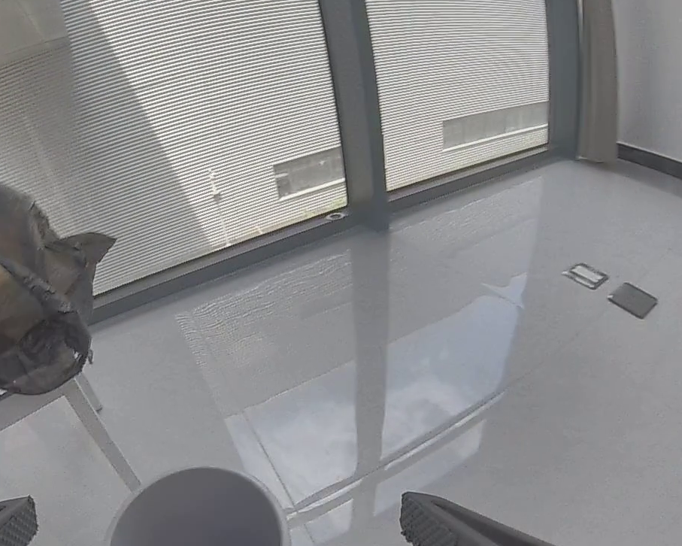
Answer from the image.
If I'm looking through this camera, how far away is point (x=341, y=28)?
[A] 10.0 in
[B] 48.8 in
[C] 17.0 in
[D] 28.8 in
B
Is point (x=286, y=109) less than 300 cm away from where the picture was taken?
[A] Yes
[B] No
A
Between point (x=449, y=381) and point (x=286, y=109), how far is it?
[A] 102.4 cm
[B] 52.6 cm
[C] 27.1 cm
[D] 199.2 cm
A
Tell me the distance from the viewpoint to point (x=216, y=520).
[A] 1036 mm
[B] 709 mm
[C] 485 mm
C
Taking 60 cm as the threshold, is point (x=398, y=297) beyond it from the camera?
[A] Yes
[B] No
A
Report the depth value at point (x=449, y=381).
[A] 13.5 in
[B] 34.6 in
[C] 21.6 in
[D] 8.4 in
B
